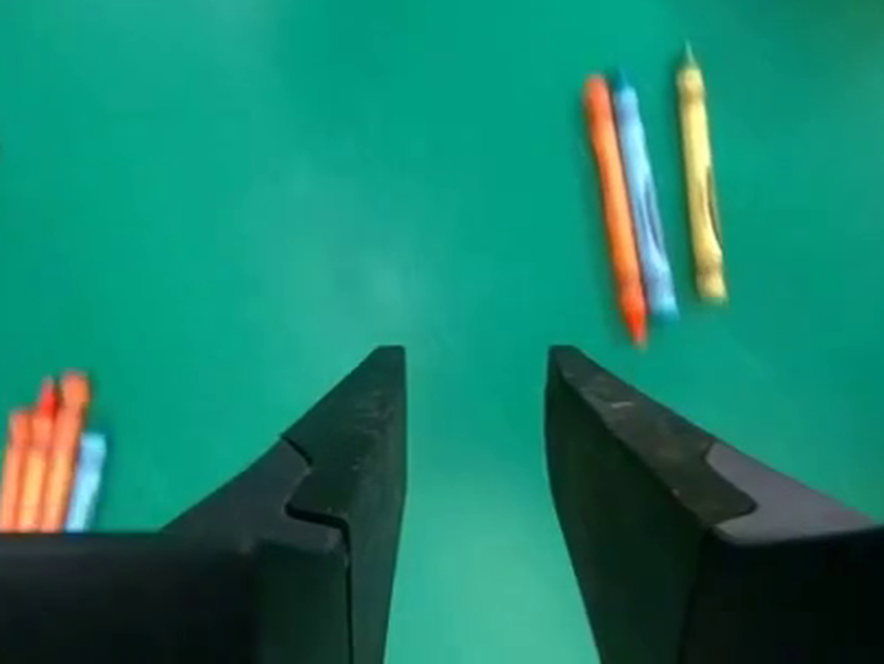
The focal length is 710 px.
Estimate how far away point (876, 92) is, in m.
0.244
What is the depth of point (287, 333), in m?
0.265
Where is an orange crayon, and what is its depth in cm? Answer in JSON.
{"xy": [596, 88], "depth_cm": 25.2}
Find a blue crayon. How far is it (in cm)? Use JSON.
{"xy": [655, 267], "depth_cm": 24.2}
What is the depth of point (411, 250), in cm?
26.1
